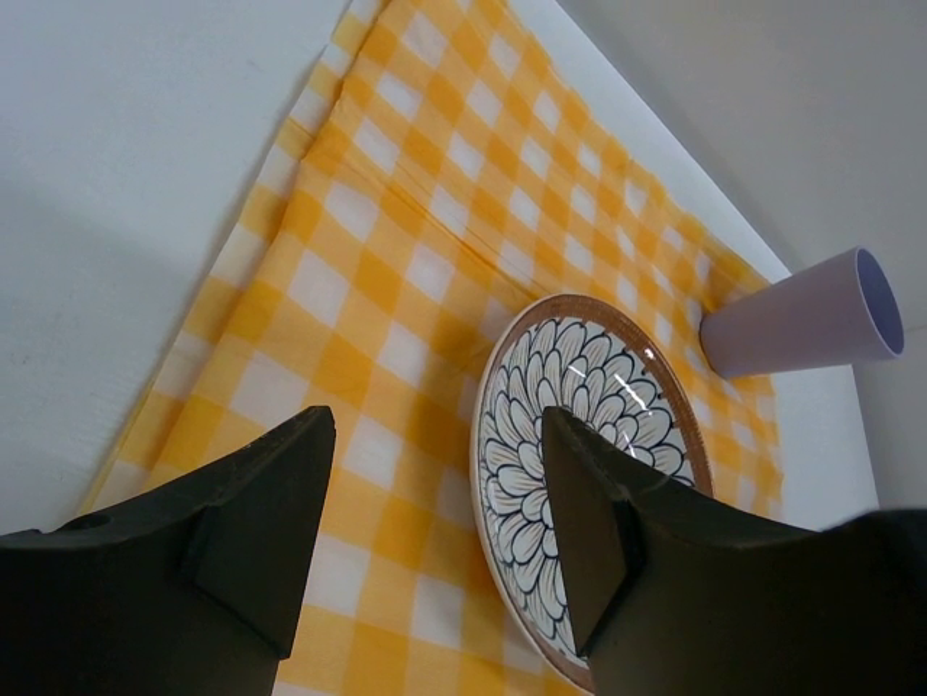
Question: Hit the cup sideways toward the farthest side edge of the frame. Which way is that, left or right?
1) right
2) left
Answer: 2)

Question: If you pull the cup toward the centre of the photo, on which side of it are you, right or left?
1) left
2) right
Answer: 1)

